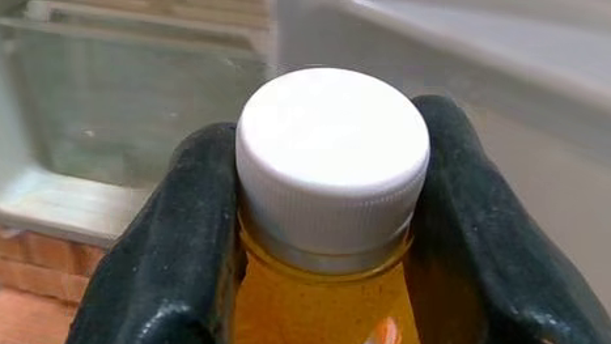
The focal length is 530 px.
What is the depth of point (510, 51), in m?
0.227
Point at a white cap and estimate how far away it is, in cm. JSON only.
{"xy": [331, 141], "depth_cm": 7.3}
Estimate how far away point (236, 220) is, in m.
0.073
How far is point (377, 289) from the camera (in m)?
0.080
